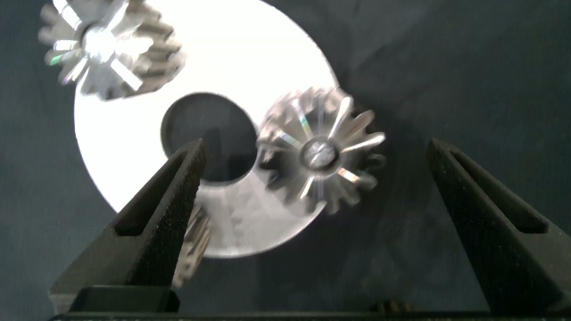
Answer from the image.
Input: How far away from the viewer does the big gear at (322,156) sit, in millimeters? Leave out the unit.
Output: 108
Input: How far away from the viewer does the spot at pixel (116,205) sit, in millimeters? Leave out the unit.
Output: 164
Input: How far away from the viewer does the spot at pixel (255,121) sit, in millimeters? Leave out the unit.
Output: 143
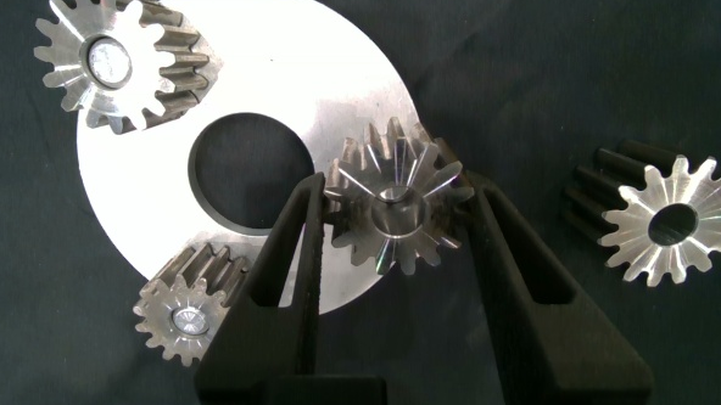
Input: How far away from the viewer does the smaller gear at (395,221) sit, in millimeters? Leave out the unit.
Output: 106
Input: How far away from the viewer does the spot at pixel (275,201) sit, in millimeters? Leave out the unit.
Output: 164
Input: How far away from the viewer does the larger gear at (666,221) sit, in millimeters? Leave out the unit.
Output: 138
